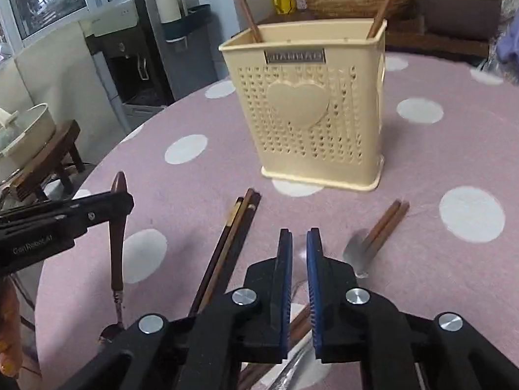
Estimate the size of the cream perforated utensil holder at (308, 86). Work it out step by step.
Actual size ≈ 16.9 cm
Edge pixels: (298, 181), (303, 22)
Size in pixels = √((303 − 298)² + (181 − 22)²) = 159 px
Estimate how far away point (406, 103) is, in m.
0.428
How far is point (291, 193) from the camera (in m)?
0.319
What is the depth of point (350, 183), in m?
0.307
